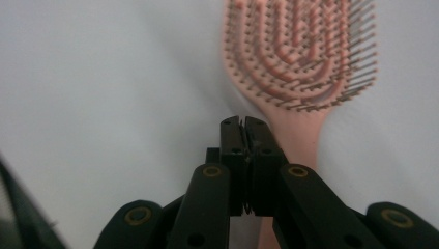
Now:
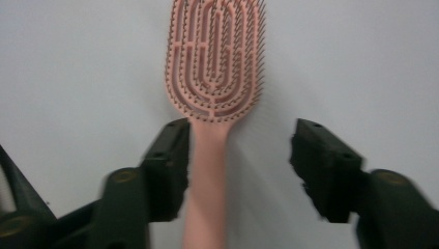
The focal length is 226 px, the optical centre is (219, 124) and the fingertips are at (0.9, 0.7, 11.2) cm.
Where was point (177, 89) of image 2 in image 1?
[243, 63]
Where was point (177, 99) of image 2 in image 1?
[244, 76]
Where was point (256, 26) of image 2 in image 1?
out of view
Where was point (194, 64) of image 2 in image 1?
[266, 26]
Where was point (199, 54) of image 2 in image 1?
[273, 13]
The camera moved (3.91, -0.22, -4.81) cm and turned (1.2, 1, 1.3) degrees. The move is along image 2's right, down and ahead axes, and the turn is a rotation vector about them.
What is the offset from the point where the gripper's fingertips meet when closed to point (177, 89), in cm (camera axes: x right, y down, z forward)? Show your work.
In image 1: (243, 63)
Lens distortion: small
Without the rotation = (243, 63) rotated by (-1.2, -1, -1.3) degrees = (238, 68)
Shift in x = 238 - 177 = 61 px
Pixels from centre = 238 - 219 = 19 px
Depth = (focal length × move right - pixels from centre × move ahead) / shift = (226 × 3.91 - 19 × (-4.81)) / 61 = (883.66 - (-91.39)) / 61 = 975.05 / 61 = 16.0 cm
Right of the camera = (x - centre x) × depth / focal length = (177 - 219) × 16.0 / 226 = -3.0 cm
Down from the camera = (y - centre y) × depth / focal length = (89 - 124) × 16.0 / 226 = -2.5 cm
Offset = (right, down, depth) - fingertips = (-3.0, -2.5, 16.0) - (0.9, 0.7, 11.2) = (-3.9, -3.2, 4.8) cm
Between the fingers? no
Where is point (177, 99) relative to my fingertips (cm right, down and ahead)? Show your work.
In image 1: (244, 76)
Lens distortion: small
Without the rotation = (244, 76) rotated by (-1.2, -1, -1.3) degrees = (239, 80)
Shift in x = 239 - 177 = 62 px
Pixels from centre = 239 - 219 = 20 px
Depth = (focal length × move right - pixels from centre × move ahead) / shift = (226 × 3.91 - 20 × (-4.81)) / 62 = (883.66 - (-96.2)) / 62 = 979.86 / 62 = 15.8 cm
Right of the camera = (x - centre x) × depth / focal length = (177 - 219) × 15.8 / 226 = -2.9 cm
Down from the camera = (y - centre y) × depth / focal length = (99 - 124) × 15.8 / 226 = -1.7 cm
Offset = (right, down, depth) - fingertips = (-2.9, -1.7, 15.8) - (0.9, 0.7, 11.2) = (-3.8, -2.4, 4.6) cm
Between the fingers? no
